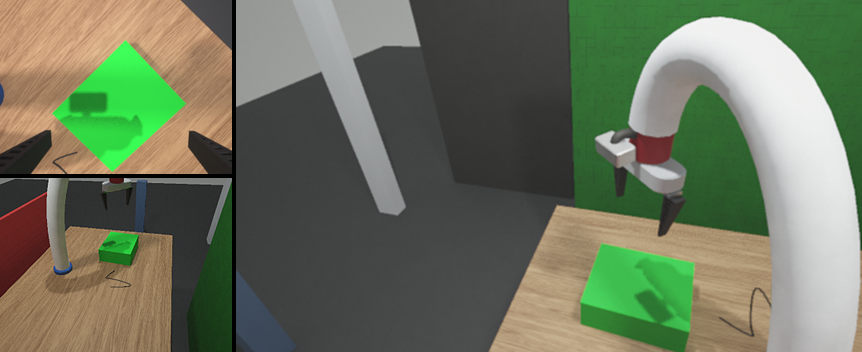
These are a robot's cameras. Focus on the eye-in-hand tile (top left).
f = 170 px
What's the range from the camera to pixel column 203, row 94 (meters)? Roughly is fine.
Pixel column 203, row 94 sits about 0.38 meters away.

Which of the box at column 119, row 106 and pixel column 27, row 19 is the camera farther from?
Looks like pixel column 27, row 19.

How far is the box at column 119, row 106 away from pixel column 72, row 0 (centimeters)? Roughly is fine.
It comes to 25 centimeters.

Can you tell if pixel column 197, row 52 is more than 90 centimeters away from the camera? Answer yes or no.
No.

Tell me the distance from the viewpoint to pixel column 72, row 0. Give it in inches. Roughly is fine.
Around 14 inches.

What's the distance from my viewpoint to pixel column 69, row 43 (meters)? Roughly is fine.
I'd estimate 0.37 meters.

